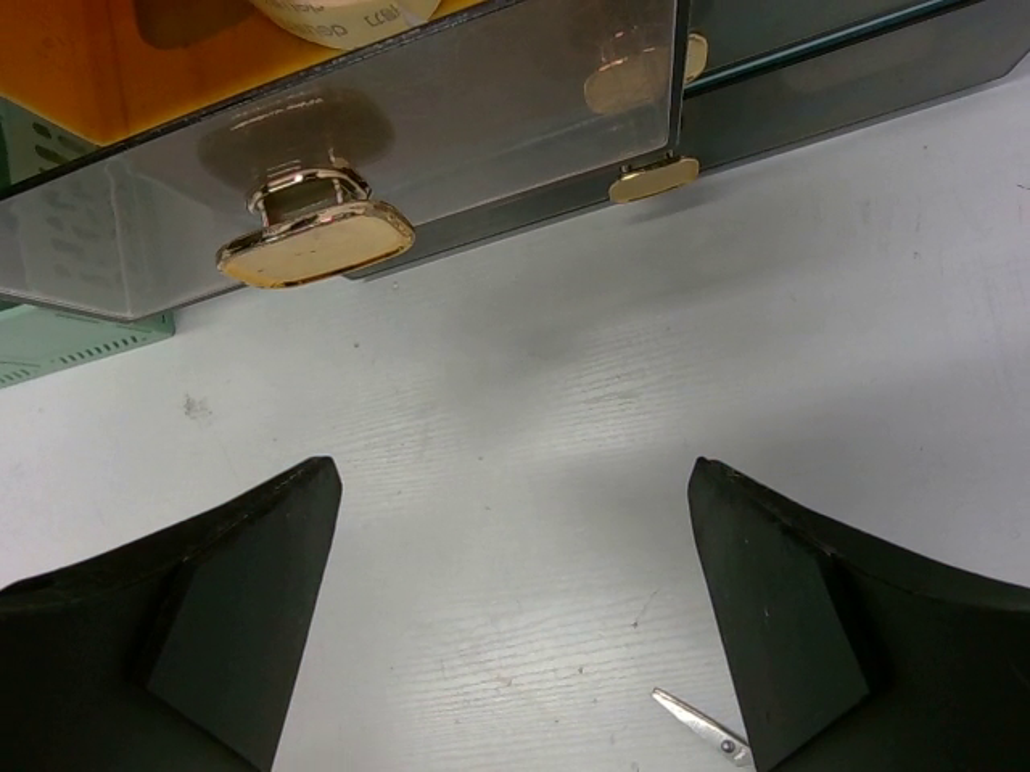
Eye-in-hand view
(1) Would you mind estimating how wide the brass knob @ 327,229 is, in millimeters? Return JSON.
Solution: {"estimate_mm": 22}
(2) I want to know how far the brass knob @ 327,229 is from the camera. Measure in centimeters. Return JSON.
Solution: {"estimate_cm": 11.9}
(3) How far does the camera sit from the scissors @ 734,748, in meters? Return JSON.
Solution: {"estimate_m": 0.290}
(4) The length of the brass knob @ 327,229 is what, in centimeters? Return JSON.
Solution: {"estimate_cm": 3.3}
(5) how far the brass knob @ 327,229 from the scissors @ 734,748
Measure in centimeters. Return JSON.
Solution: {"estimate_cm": 29.6}
